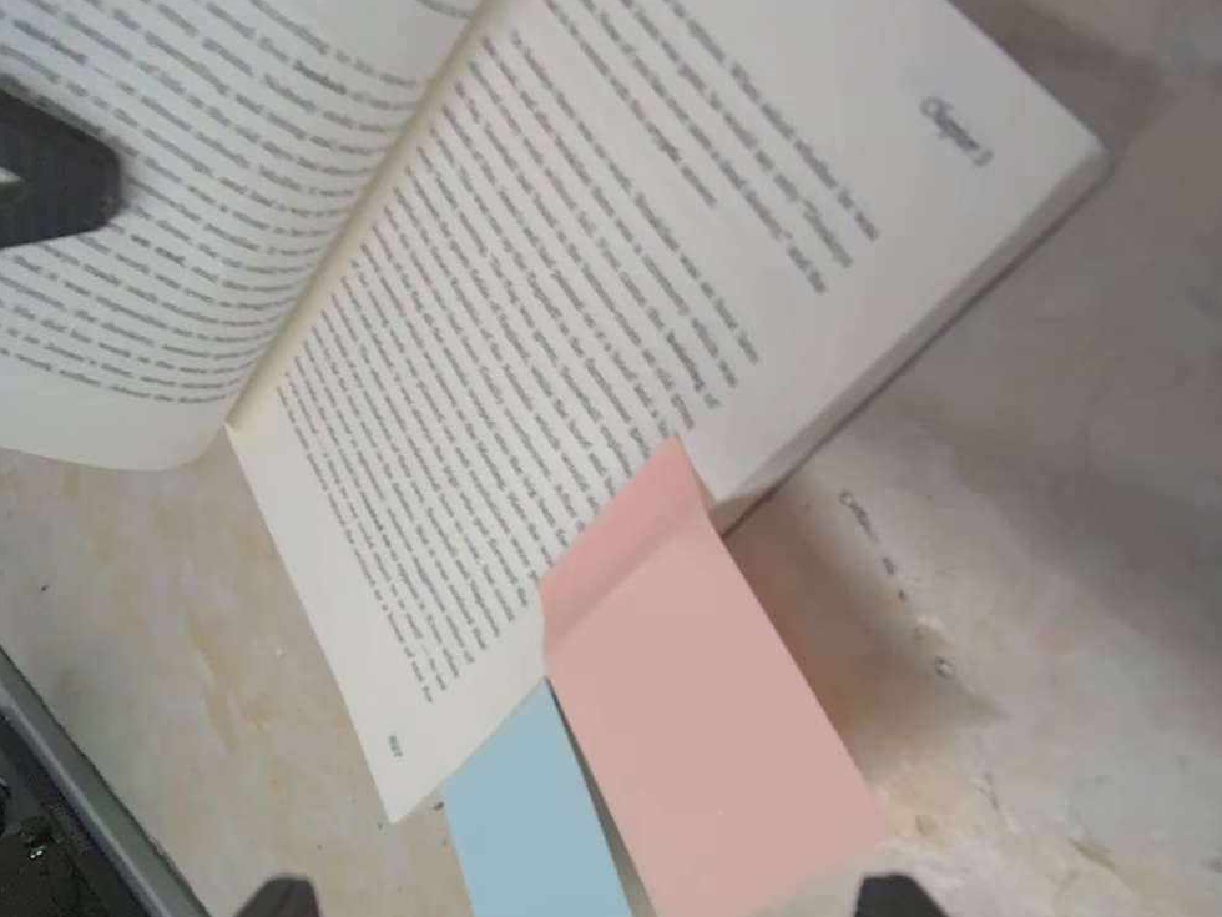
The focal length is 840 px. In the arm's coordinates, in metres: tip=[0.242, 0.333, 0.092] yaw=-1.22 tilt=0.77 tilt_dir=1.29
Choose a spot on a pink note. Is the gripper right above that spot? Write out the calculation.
Pink note: at (708, 720)
Going straight down, the gripper lands at: (807, 710)
Gap right in the image ≈ -0.019 m
Gap up in the image ≈ -0.007 m
Image right, in the arm's axes = (cos(yaw), sin(yaw)) = (cos(-1.22), sin(-1.22)) = (0.344, -0.939)
Image up, in the arm's axes = (-sin(yaw), cos(yaw)) = (0.939, 0.344)
Move = gap right × image right + gap up × image up = -0.019 × (0.344, -0.939) + (-0.007) × (0.939, 0.344) = (-0.013, 0.015) m
Goal = tip + move = (0.242, 0.333) + (-0.013, 0.015) = (0.229, 0.348) m
Length of the move = √((-0.013)² + 0.015²) = 0.01985 m
Lined up (within 0.02 m)? 0.01985 < 0.02, so yes
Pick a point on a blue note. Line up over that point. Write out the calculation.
Blue note: at (549, 873)
Going straight down, the gripper lands at: (807, 710)
Gap right in the image ≈ -0.065 m
Gap up in the image ≈ -0.054 m
Image right, in the arm's axes = (cos(yaw), sin(yaw)) = (cos(-1.22), sin(-1.22)) = (0.344, -0.939)
Image up, in the arm's axes = (-sin(yaw), cos(yaw)) = (0.939, 0.344)
Move = gap right × image right + gap up × image up = -0.065 × (0.344, -0.939) + (-0.054) × (0.939, 0.344) = (-0.073, 0.042) m
Goal = tip + move = (0.242, 0.333) + (-0.073, 0.042) = (0.169, 0.375) m
Length of the move = √((-0.073)² + 0.042²) = 0.084 m
Lined up already (within 0.02 m)? 0.084 ≥ 0.02, so no
